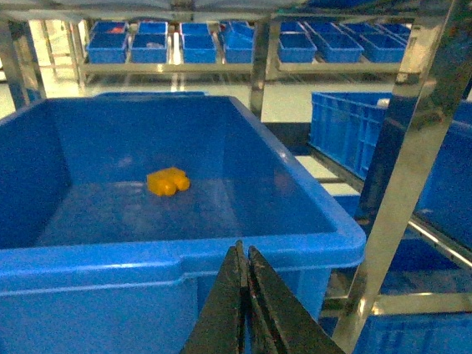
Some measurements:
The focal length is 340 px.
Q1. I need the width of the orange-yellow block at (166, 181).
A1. Probably around 71 millimetres.

